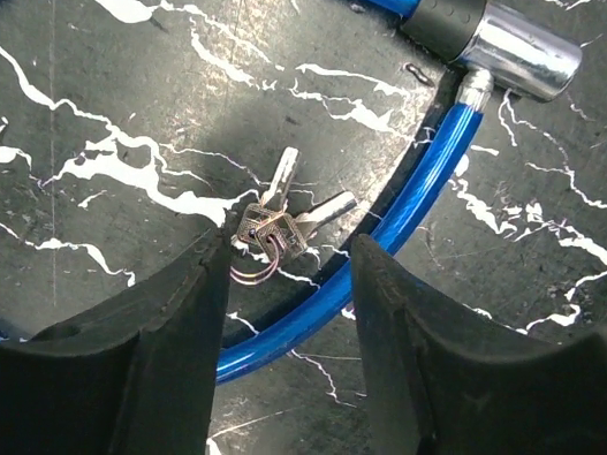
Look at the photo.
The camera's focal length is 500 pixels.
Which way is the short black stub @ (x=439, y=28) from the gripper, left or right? Right.
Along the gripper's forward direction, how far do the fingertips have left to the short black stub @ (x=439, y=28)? 6.6 centimetres.
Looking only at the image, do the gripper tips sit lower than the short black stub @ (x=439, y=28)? Yes.
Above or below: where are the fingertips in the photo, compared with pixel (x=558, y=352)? Above.
